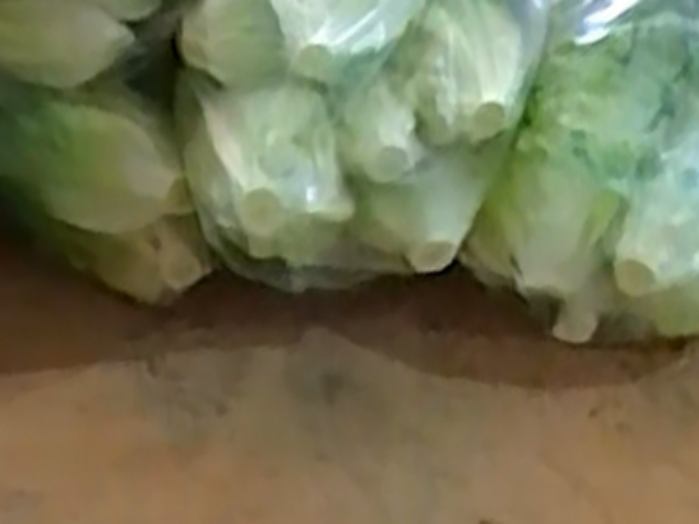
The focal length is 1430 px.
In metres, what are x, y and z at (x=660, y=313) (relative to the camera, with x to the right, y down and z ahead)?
(0.209, 0.035, 0.963)

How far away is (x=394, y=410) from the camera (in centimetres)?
97.5

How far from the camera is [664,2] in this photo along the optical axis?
984mm

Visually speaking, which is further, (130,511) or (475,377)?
(475,377)

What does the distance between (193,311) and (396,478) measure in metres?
0.187

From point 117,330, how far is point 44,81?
0.614ft

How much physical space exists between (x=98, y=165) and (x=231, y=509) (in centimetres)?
23.7

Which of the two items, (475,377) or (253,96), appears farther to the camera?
(475,377)

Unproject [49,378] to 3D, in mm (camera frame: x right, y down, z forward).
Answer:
(-202, 79, 969)

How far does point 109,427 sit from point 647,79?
0.422 m

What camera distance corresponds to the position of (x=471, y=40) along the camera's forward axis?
917mm

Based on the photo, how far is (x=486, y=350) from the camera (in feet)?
3.330

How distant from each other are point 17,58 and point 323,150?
200mm

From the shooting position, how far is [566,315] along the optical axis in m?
1.014

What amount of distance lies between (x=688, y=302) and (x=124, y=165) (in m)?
0.382

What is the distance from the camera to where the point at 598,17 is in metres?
0.983

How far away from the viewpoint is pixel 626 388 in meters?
1.009

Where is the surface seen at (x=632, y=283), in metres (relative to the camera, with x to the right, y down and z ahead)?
(0.182, 0.014, 0.920)

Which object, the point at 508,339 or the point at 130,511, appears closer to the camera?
the point at 130,511

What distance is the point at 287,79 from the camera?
2.898 ft

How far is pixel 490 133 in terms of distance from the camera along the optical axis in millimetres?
909
